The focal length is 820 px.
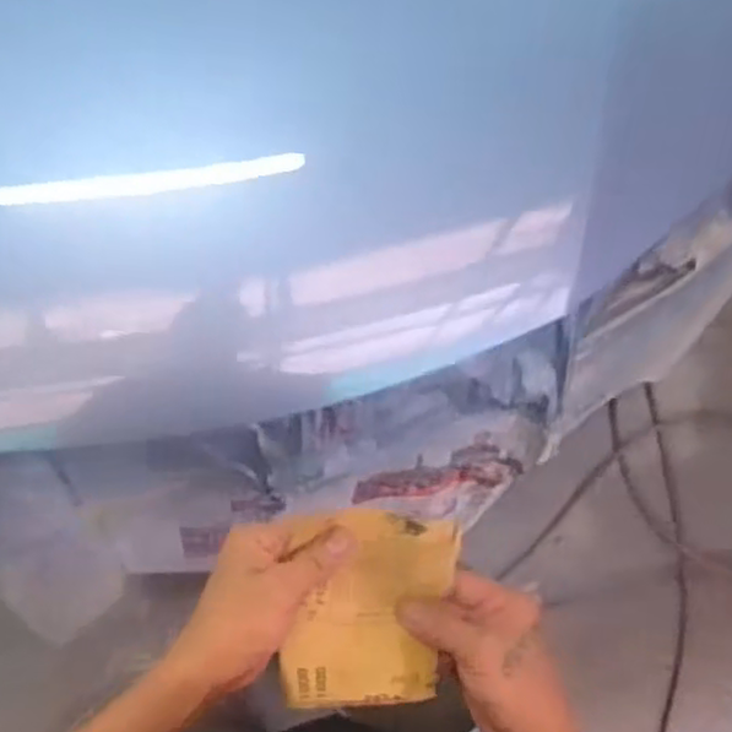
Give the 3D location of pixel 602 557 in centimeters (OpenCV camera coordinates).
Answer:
(42.9, 35.4, 147.5)

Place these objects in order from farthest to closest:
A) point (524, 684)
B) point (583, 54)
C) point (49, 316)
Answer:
point (49, 316) > point (583, 54) > point (524, 684)

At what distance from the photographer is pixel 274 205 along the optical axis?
99.1 centimetres

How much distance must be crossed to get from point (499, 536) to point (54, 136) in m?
0.941

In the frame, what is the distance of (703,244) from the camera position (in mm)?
1102

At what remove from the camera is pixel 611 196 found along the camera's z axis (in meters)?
0.883

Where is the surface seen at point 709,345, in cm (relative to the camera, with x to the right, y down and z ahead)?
(62.8, -2.1, 159.3)

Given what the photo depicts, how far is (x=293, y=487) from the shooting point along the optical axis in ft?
2.813

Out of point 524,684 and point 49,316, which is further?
point 49,316

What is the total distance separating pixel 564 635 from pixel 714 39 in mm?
998

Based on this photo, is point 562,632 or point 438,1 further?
point 562,632

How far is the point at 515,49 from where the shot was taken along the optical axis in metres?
0.920

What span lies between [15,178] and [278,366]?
0.356 metres

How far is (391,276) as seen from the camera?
0.972m

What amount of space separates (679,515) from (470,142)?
920mm

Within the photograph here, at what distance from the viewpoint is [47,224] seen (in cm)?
96.7

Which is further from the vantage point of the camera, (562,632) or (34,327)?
(562,632)

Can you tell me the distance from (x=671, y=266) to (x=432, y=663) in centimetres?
71.2

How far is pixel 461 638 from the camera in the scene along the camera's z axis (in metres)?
0.512

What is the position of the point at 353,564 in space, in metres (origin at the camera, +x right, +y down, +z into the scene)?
(-0.008, 0.133, 0.526)

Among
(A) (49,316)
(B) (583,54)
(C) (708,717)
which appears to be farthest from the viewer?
(C) (708,717)

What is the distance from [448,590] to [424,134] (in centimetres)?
57.8

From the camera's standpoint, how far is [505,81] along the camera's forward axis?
0.928 m
